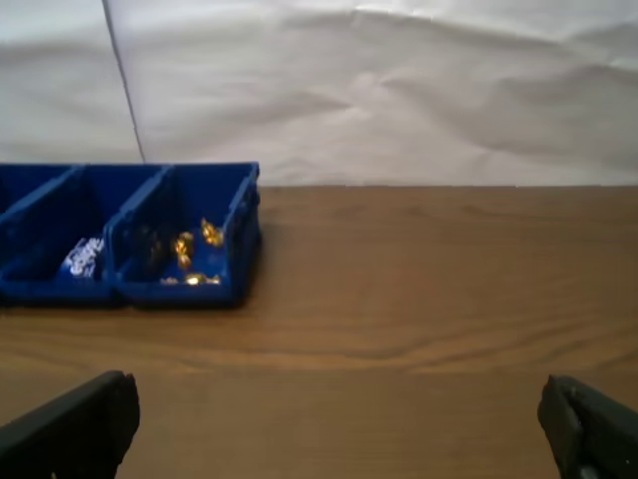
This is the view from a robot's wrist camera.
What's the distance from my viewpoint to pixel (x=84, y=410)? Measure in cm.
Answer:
Its depth is about 8.0 centimeters.
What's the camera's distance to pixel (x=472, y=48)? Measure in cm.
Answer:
The camera is 50.5 centimeters from pixel (x=472, y=48).
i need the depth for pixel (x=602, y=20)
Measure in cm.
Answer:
About 48.0 centimeters from the camera.
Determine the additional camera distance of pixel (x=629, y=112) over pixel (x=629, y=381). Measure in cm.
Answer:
Pixel (x=629, y=112) is farther by 23.2 centimeters.
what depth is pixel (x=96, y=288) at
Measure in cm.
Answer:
Roughly 37.1 centimeters.
